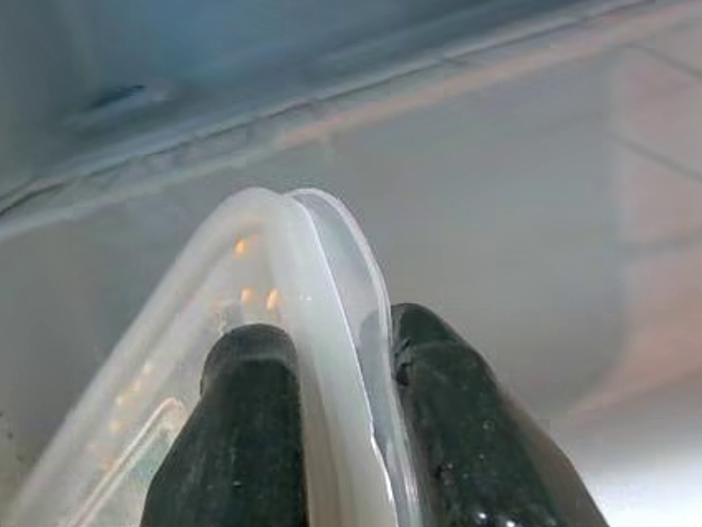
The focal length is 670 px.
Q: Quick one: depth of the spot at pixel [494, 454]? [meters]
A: 0.065
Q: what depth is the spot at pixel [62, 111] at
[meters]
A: 0.405
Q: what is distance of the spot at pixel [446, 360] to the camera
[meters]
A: 0.077
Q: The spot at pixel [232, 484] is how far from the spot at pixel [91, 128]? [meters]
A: 0.386
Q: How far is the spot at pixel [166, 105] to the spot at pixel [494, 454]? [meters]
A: 0.380
